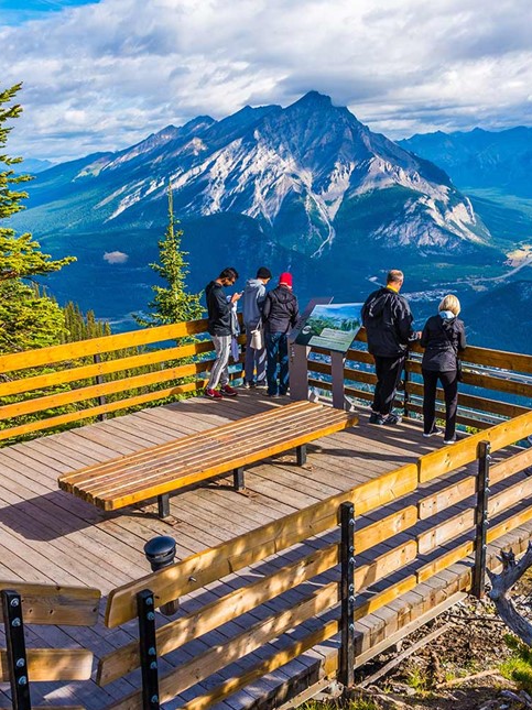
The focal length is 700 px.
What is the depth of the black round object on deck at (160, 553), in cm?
492.2
